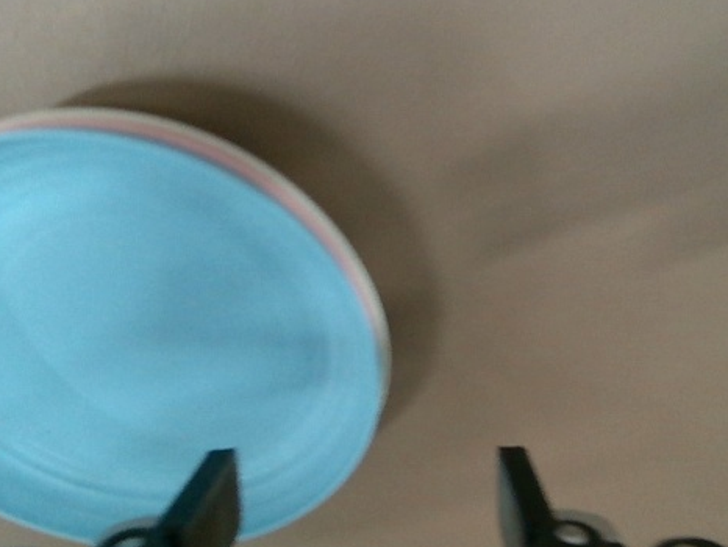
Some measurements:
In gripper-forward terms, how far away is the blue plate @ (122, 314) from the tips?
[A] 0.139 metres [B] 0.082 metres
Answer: [B] 0.082 metres
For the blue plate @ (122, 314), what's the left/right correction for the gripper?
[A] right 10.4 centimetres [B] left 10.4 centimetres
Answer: [B] left 10.4 centimetres
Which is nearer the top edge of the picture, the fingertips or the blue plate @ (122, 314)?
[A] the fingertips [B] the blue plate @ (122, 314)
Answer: [B] the blue plate @ (122, 314)
